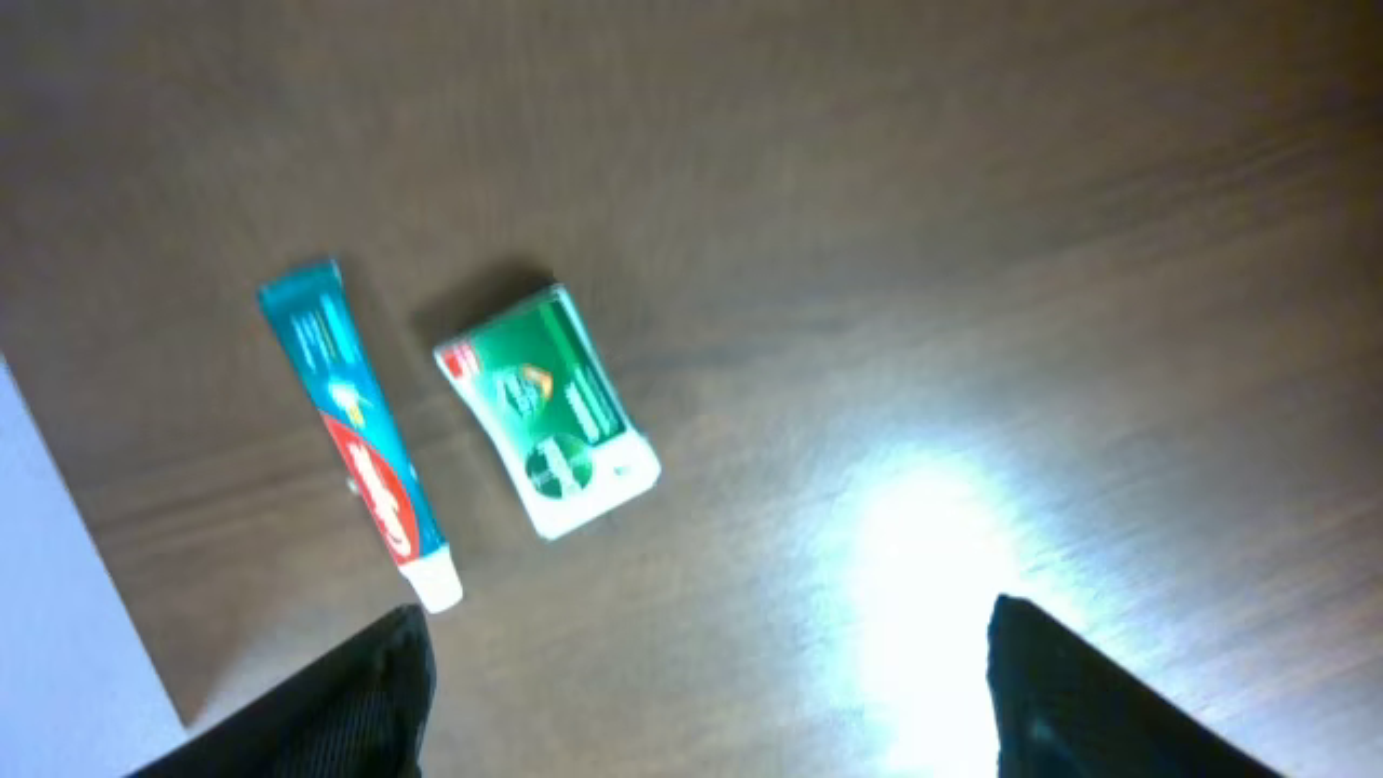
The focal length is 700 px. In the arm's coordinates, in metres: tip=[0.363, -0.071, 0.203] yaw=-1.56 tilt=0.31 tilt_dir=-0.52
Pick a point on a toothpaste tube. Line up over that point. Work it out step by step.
Toothpaste tube: pixel (305, 299)
Going straight down, the gripper lands at: (613, 398)
Gap right in the image ≈ -0.118 m
Gap up in the image ≈ 0.037 m
Image right, in the arm's axes = (cos(yaw), sin(yaw)) = (cos(-1.56), sin(-1.56)) = (0.011, -1.000)
Image up, in the arm's axes = (-sin(yaw), cos(yaw)) = (1.000, 0.011)
Move = gap right * image right + gap up * image up = -0.118 * (0.011, -1.000) + 0.037 * (1.000, 0.011) = (0.036, 0.118) m
Target = tip + move = (0.363, -0.071) + (0.036, 0.118) = (0.399, 0.047) m
Length of the move = sqrt(0.036^2 + 0.118^2) = 0.123 m
Lined up to begin with (within 0.02 m)? 0.123 >= 0.02, so no
